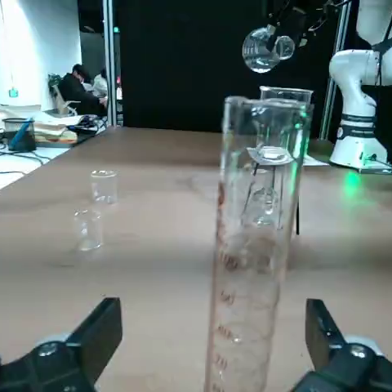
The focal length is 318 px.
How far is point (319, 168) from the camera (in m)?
1.09
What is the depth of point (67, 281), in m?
0.39
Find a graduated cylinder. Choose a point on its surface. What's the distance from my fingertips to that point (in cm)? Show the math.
Where the fingertips would meet: pixel (215, 303), depth ~ 15.6 cm
Graduated cylinder: pixel (251, 245), depth ~ 14.8 cm
Forward = object depth - fingertip depth = 14.8 - 15.6 = -0.8 cm
Right of the fingertips ~ 1.7 cm
Down from the fingertips ~ -3.0 cm
Distance = sqrt(forward**2 + right**2 + down**2) = sqrt((-0.8)**2 + 1.7**2 + (-3.0)**2) = 3.5 cm
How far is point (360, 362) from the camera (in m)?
0.09
